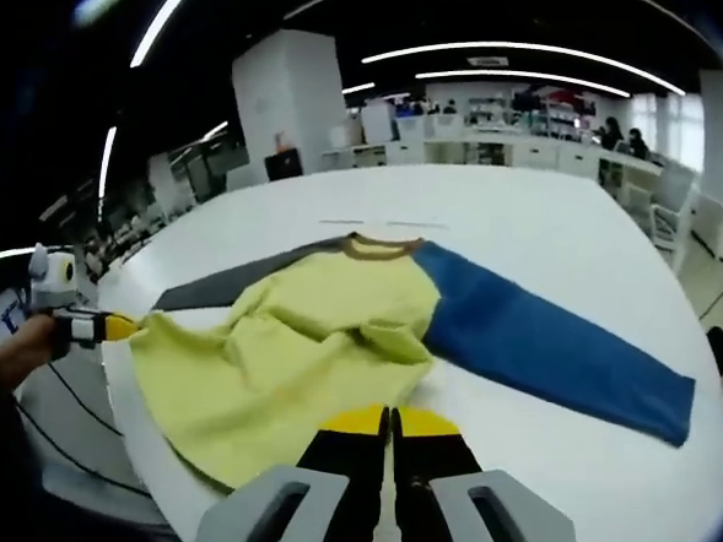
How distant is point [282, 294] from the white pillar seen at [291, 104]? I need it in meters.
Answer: They're about 2.825 m apart.
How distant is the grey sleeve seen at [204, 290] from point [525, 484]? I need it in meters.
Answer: They're about 0.533 m apart.
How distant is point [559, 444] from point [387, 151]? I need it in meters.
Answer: They're about 2.512 m apart.
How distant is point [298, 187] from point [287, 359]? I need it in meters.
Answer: They're about 0.959 m apart.
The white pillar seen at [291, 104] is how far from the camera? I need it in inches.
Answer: It's 92.7 in away.
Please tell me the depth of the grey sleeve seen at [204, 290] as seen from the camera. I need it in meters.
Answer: Maybe 0.431 m.
